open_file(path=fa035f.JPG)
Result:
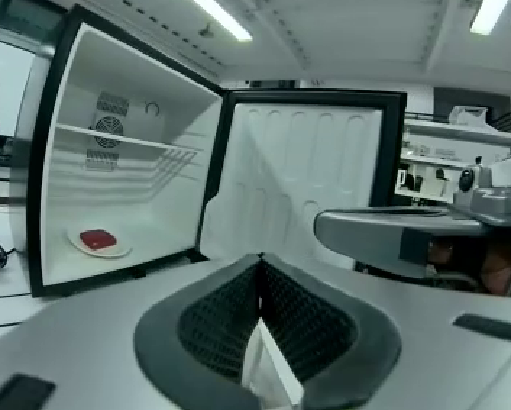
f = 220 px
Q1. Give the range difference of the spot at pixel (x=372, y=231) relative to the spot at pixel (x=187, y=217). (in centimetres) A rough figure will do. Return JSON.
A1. {"answer_cm": -48}

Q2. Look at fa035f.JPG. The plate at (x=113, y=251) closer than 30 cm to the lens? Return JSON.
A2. {"answer": false}

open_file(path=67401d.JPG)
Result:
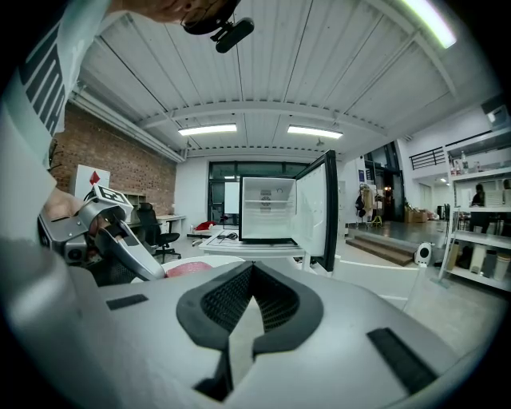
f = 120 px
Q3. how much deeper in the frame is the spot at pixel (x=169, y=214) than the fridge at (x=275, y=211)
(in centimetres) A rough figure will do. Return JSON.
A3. {"answer_cm": 245}

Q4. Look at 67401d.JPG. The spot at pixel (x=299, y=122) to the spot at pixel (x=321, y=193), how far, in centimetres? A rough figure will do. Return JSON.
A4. {"answer_cm": 265}

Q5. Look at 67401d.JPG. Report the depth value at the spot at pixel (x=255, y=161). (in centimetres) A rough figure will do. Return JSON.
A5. {"answer_cm": 405}

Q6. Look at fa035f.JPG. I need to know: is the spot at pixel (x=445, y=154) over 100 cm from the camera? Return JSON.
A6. {"answer": true}

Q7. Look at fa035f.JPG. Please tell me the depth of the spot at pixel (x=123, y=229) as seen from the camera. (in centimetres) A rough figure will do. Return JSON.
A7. {"answer_cm": 58}

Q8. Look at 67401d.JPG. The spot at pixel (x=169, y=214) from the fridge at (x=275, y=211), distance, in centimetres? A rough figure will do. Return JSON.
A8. {"answer_cm": 383}

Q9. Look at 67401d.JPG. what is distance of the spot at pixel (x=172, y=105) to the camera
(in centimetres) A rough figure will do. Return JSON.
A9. {"answer_cm": 167}

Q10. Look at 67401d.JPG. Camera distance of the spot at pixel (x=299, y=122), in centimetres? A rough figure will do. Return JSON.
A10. {"answer_cm": 230}

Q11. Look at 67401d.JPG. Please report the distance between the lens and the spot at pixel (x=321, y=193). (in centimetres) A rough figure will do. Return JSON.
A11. {"answer_cm": 47}

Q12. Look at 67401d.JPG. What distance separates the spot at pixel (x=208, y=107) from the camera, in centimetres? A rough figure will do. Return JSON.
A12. {"answer_cm": 178}

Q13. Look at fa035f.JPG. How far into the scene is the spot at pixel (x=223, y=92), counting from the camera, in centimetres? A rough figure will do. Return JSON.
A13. {"answer_cm": 52}

